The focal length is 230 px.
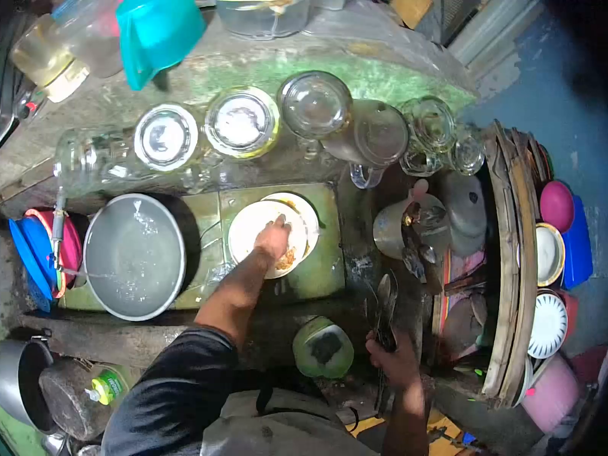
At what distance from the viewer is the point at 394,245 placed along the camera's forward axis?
1.505 feet

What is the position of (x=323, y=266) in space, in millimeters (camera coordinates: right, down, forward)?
(70, 133, 799)

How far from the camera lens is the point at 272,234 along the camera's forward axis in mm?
605

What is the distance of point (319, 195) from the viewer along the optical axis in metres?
0.825

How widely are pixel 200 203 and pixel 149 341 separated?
1.572 feet

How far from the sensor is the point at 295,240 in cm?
69.9

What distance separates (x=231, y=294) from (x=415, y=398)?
376 millimetres

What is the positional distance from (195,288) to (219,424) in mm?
611

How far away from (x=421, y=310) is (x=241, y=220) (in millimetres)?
584

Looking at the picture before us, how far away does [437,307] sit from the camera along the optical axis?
0.940 m

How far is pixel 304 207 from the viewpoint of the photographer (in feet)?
2.419

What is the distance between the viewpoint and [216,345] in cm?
24.9

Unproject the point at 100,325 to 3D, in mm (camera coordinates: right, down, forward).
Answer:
(-610, 295, 458)

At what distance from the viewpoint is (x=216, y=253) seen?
2.422ft

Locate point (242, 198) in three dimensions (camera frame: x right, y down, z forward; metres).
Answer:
(-0.208, -0.104, 0.782)

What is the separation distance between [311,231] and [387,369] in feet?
1.573

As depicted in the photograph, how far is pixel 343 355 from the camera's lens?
1.725 ft
